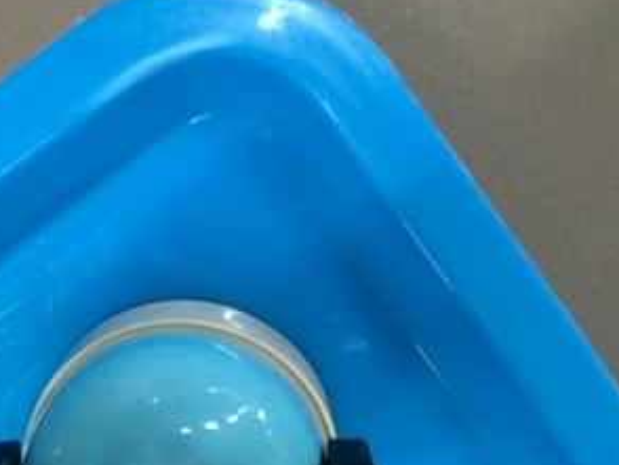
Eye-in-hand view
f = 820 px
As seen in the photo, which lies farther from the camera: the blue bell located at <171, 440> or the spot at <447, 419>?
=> the spot at <447, 419>
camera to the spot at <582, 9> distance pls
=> around 17.4 cm
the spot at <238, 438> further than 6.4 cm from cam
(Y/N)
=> Y
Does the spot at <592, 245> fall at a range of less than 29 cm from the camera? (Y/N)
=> Y
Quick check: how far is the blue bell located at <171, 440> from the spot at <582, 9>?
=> around 12.0 cm
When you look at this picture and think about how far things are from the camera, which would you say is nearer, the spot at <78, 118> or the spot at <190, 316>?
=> the spot at <78, 118>
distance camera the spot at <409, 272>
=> around 15.5 cm
